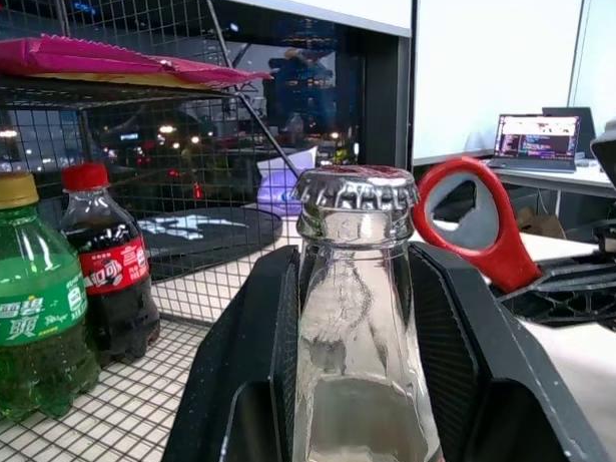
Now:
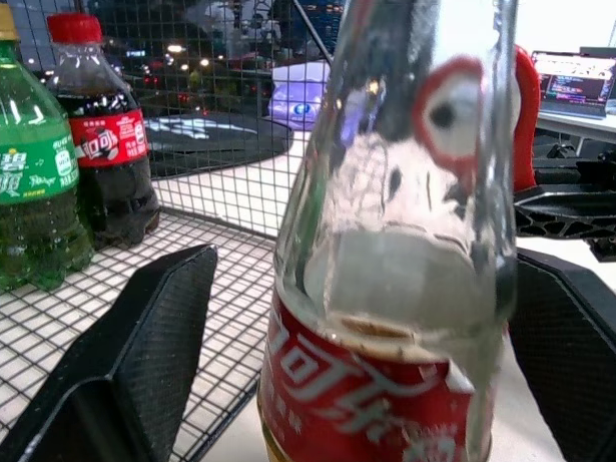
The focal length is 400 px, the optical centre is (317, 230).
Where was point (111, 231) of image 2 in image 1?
[116, 348]
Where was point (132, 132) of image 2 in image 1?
[135, 258]
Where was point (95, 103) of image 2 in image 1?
[101, 237]
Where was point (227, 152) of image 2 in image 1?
[219, 250]
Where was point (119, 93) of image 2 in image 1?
[122, 224]
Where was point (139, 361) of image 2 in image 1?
on the gripper
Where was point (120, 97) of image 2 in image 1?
[122, 227]
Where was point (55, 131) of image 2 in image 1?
[68, 272]
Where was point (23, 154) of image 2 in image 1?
[40, 299]
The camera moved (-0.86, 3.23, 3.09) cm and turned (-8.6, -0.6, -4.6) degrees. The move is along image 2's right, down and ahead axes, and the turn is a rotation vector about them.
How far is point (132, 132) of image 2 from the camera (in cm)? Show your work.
Same point in image 1: (135, 258)
Lens distortion: small
Corrected for the turn = (135, 258) rotated by (8.6, 0.6, 4.6) degrees = (140, 183)
Parallax in y = 183 - 132 = 51 px
Pixels from centre = 183 - 230 = -47 px
Depth = (focal length × move down - pixels from centre × move ahead) / parallax = (400 × 3.23 - (-47) × 3.09) / 51 = (1292 - (-145.23)) / 51 = 1437.23 / 51 = 28.2 cm
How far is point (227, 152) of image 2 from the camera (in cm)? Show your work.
Same point in image 1: (219, 250)
Lens distortion: small
Corrected for the turn = (219, 250) rotated by (8.6, 0.6, 4.6) degrees = (224, 182)
Parallax in y = 182 - 152 = 30 px
Pixels from centre = 182 - 230 = -48 px
Depth = (focal length × move down - pixels from centre × move ahead) / parallax = (400 × 3.23 - (-48) × 3.09) / 30 = (1292 - (-148.32)) / 30 = 1440.32 / 30 = 48.0 cm
